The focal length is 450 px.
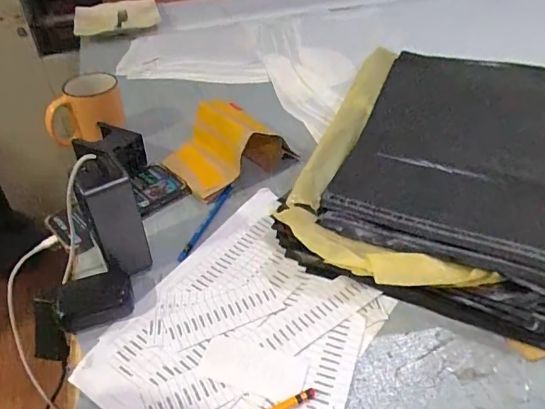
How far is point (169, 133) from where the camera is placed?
2.407 ft

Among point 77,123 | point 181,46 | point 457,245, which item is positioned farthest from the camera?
point 181,46

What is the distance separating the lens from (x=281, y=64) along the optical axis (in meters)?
0.865

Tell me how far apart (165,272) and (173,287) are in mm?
23

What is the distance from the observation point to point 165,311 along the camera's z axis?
1.514ft

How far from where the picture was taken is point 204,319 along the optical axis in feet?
1.487

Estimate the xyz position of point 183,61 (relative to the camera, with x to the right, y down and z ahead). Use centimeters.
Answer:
(-18.9, -30.3, 95.4)

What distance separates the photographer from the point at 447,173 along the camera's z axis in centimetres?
58.7

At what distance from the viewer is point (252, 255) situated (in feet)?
1.713

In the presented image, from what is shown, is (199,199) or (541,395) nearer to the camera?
(541,395)

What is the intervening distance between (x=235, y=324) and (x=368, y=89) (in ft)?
1.459

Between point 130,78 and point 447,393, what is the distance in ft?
2.681

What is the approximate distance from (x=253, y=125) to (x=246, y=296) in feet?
0.810

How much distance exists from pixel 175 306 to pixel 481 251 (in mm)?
315

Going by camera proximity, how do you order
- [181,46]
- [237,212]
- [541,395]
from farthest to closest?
1. [181,46]
2. [237,212]
3. [541,395]

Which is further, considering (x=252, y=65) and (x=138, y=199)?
(x=252, y=65)

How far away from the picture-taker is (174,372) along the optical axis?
1.350 ft

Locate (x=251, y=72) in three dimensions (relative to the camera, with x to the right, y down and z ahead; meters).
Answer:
(-0.041, -0.260, 0.891)

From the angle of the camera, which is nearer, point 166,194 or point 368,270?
point 368,270

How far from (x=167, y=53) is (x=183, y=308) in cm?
71.2

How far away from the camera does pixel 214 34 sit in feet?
3.368

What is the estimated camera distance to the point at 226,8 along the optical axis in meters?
1.223

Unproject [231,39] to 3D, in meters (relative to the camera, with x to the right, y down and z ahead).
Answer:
(-0.094, -0.371, 1.019)
